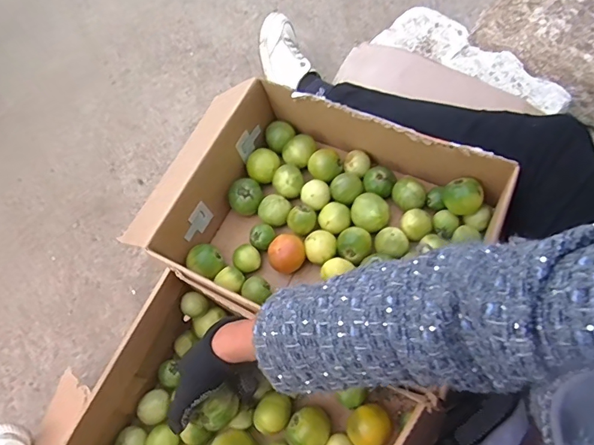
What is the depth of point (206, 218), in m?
0.502
